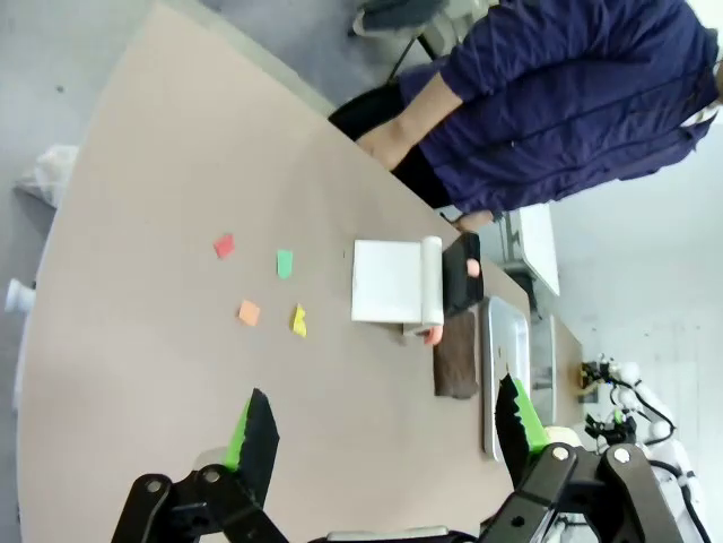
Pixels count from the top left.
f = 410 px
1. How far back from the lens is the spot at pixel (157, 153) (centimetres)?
approximately 30.6 cm
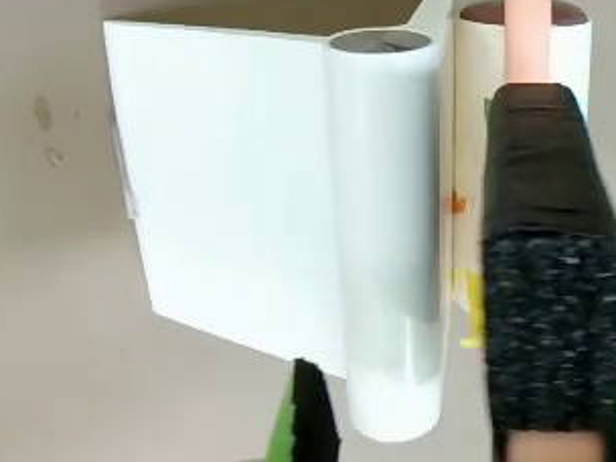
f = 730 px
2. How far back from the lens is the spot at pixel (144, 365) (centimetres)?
approximately 27.0 cm
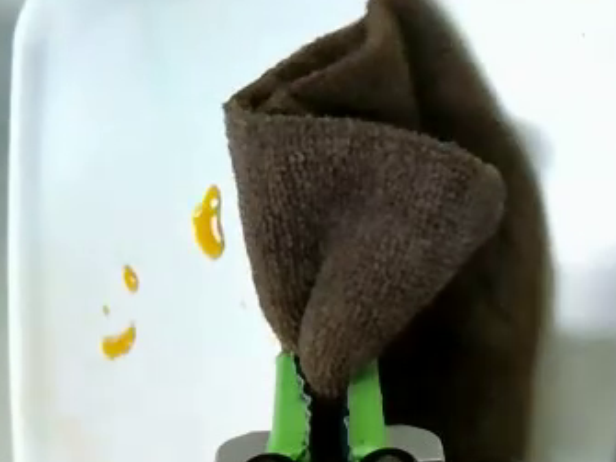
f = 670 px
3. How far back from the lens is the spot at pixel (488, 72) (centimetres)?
approximately 18.6 cm
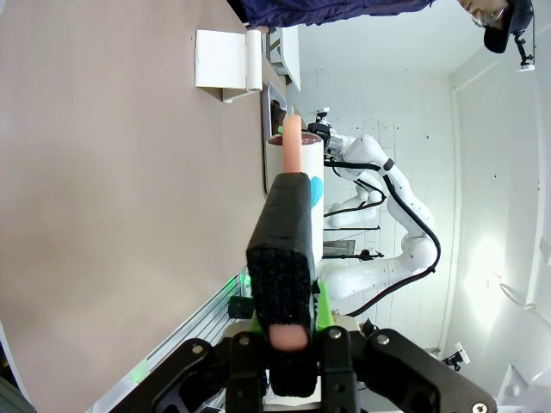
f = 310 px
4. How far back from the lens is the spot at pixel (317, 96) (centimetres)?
approximately 378.9 cm
